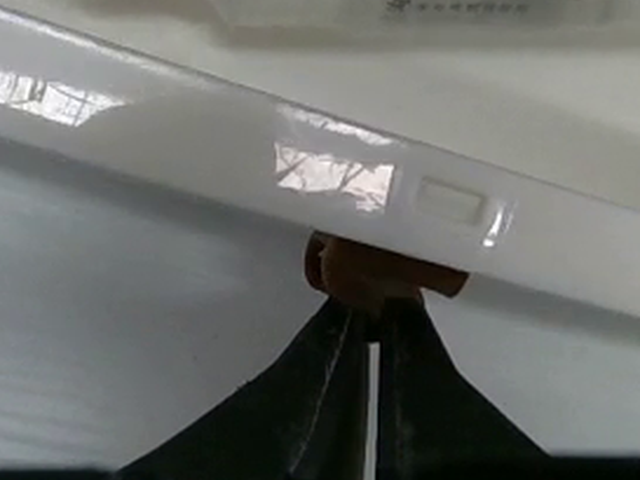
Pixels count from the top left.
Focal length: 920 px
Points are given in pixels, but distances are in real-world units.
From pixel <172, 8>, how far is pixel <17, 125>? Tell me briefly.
Measured in 3D, the distance from pixel <172, 8> to pixel <17, 125> is 7.4cm.
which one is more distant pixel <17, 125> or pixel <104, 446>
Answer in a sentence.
Seen from the camera, of pixel <17, 125> and pixel <104, 446> the further one is pixel <104, 446>.
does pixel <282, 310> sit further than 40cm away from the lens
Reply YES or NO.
NO.
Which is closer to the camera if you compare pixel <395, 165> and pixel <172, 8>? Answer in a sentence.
In this photo, of pixel <395, 165> and pixel <172, 8>, the one closer to the camera is pixel <395, 165>.
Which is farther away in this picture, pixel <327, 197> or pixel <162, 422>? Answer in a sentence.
Ranking pixel <327, 197> and pixel <162, 422> by depth, the farther comes out as pixel <162, 422>.
